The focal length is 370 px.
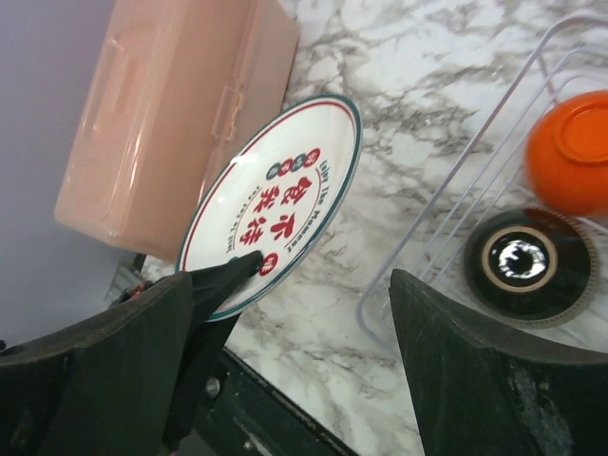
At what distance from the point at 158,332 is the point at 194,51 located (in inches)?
17.38

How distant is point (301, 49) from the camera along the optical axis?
1.990 feet

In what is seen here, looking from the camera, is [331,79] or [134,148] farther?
[331,79]

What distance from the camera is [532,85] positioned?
1.304ft

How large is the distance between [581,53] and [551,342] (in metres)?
0.429

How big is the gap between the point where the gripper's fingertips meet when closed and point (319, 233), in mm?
59

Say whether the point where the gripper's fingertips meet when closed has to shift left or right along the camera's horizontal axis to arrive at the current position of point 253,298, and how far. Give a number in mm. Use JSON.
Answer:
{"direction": "left", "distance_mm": 26}

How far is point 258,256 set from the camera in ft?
0.854

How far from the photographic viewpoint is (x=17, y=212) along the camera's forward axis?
0.628 m

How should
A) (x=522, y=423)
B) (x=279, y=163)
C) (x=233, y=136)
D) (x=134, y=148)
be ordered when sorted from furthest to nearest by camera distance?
(x=233, y=136) → (x=134, y=148) → (x=279, y=163) → (x=522, y=423)

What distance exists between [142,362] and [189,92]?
1.413 ft

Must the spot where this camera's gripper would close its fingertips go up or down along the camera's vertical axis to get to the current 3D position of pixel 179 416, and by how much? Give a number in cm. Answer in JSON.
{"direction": "down", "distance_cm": 8.6}

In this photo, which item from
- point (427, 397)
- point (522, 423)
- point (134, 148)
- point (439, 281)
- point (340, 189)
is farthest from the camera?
point (134, 148)

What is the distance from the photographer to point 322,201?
0.232 metres

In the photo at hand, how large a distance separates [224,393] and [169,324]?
19.60 inches

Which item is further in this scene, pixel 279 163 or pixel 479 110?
pixel 479 110

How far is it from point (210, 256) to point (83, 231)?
259mm

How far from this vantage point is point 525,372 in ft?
0.184

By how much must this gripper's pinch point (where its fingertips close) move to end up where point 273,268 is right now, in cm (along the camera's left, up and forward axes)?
(1.6, -0.5, 9.2)

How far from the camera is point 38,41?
57.4cm

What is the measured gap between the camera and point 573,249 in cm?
29.2

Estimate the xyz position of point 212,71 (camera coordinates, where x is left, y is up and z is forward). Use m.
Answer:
(0.122, 0.204, 0.479)

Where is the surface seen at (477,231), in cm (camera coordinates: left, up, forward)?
(-15.6, -0.1, 33.9)

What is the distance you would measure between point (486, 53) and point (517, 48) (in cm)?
3.2

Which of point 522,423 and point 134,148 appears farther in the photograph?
point 134,148

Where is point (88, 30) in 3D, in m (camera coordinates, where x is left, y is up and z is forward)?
(0.364, 0.332, 0.615)

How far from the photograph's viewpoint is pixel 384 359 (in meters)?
0.434
